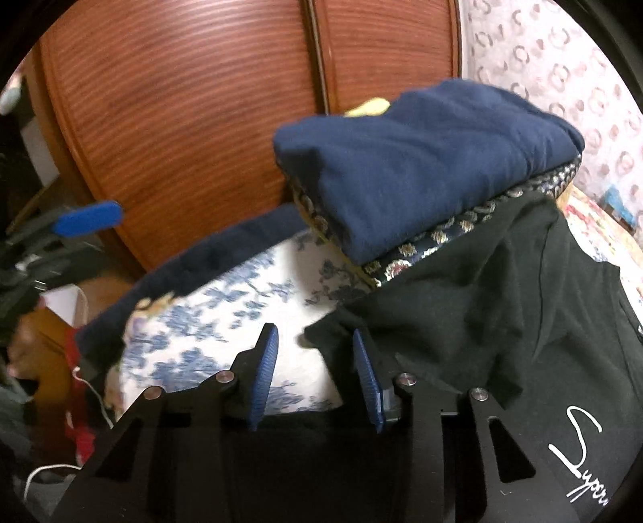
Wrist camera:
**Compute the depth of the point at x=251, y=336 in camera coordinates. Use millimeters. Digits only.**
152

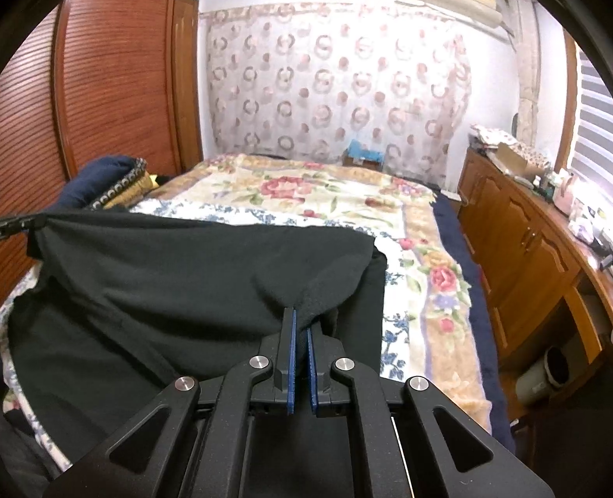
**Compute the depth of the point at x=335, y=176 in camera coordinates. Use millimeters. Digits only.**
1263

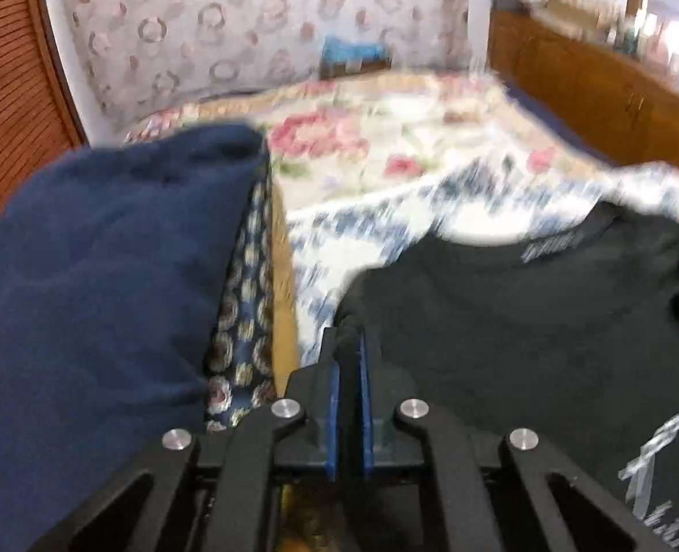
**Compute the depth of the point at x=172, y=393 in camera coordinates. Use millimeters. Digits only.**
103

